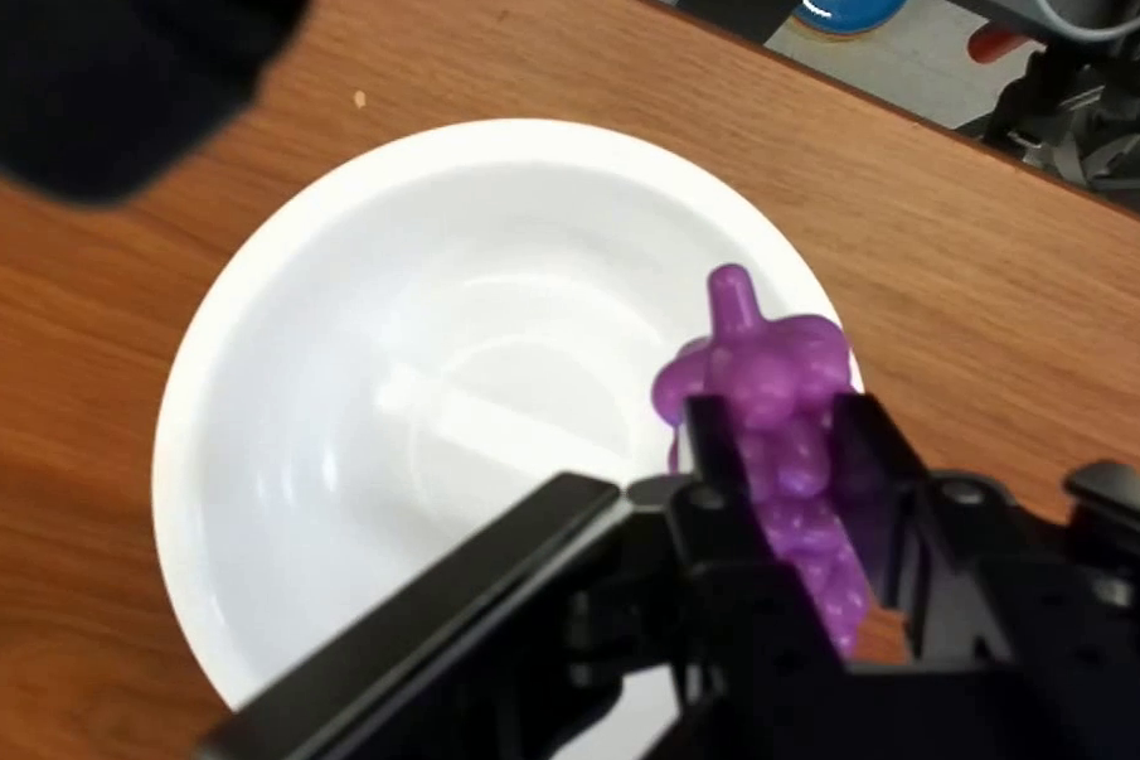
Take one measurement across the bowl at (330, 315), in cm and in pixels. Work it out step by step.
True span ≈ 18.4 cm
Edges: (154, 511), (730, 189)
Apparent span = √((730 − 154)² + (511 − 189)²) = 660 px
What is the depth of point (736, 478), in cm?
13.5
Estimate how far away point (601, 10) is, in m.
0.334
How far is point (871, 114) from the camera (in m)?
0.350
